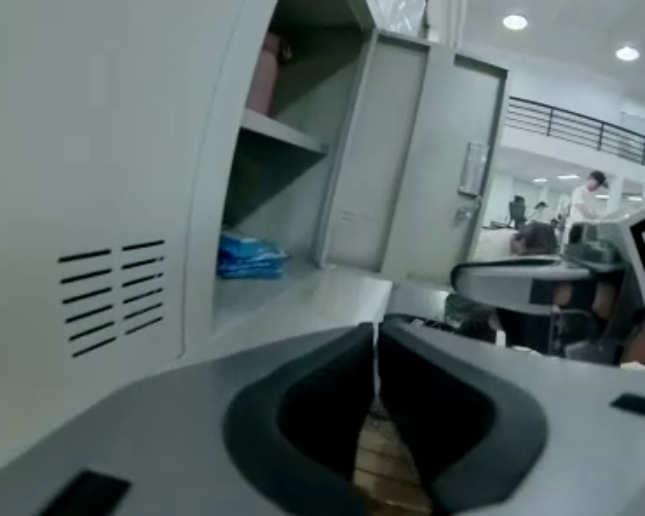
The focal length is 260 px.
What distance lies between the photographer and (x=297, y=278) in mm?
414

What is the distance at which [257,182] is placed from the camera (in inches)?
21.21

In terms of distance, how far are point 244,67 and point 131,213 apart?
128 millimetres

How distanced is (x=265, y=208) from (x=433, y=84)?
0.400m

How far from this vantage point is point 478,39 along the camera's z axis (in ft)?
12.199

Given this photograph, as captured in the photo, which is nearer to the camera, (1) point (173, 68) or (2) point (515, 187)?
(1) point (173, 68)

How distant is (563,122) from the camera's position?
12.267 ft

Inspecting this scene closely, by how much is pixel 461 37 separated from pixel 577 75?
278.4 centimetres

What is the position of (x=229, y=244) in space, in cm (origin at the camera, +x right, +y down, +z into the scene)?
(-12.1, -1.4, 34.4)

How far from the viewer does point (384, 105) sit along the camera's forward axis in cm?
37.3

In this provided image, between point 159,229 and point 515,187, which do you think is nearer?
point 159,229

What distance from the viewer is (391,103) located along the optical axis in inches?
14.55

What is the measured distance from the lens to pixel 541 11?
2396mm

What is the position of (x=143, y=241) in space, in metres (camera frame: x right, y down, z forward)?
(-0.109, -0.006, 0.152)

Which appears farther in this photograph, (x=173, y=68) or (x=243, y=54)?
(x=243, y=54)

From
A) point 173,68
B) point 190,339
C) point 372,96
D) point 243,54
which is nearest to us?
point 173,68

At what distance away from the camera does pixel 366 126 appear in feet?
1.279

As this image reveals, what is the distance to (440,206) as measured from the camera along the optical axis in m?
0.407

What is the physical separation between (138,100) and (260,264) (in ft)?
0.899

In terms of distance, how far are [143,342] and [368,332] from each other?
0.158 m

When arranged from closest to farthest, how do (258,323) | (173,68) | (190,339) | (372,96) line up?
1. (173,68)
2. (190,339)
3. (258,323)
4. (372,96)

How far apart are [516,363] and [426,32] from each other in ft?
22.628

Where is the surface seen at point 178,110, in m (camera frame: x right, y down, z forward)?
(-0.090, -0.083, 0.136)
